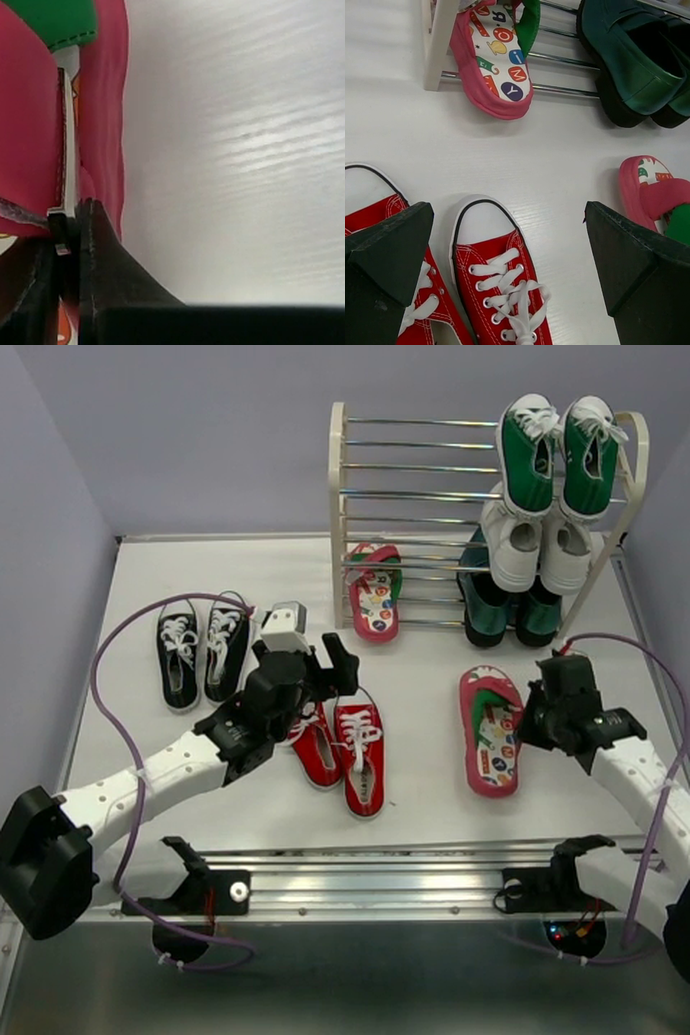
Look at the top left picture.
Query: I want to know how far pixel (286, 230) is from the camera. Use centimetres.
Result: 23.0 cm
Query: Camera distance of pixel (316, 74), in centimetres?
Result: 20.9 cm
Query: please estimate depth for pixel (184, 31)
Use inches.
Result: 8.0 in
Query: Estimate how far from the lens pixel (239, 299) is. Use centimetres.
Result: 24.1 cm
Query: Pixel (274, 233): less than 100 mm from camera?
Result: No
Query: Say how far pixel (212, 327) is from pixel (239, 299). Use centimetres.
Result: 21.4 cm
